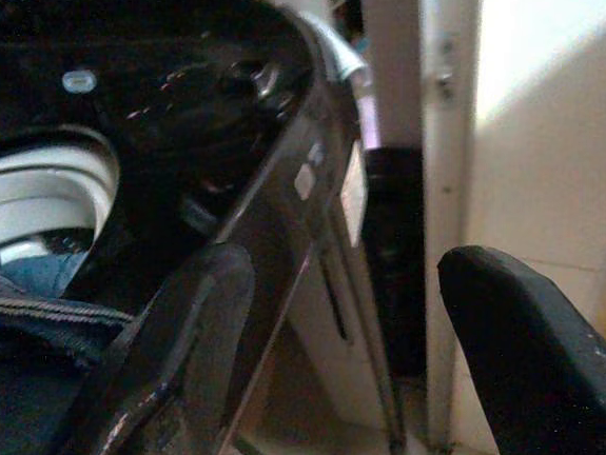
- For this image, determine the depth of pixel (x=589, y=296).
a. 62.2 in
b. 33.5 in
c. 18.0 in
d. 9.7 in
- c. 18.0 in
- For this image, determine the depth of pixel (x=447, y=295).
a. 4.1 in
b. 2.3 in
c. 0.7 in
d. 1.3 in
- a. 4.1 in
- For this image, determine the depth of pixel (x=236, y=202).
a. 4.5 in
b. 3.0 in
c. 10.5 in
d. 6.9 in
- d. 6.9 in
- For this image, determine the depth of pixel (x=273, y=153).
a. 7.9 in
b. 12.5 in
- a. 7.9 in
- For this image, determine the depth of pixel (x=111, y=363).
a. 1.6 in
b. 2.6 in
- b. 2.6 in
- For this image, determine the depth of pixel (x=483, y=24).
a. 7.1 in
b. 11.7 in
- b. 11.7 in
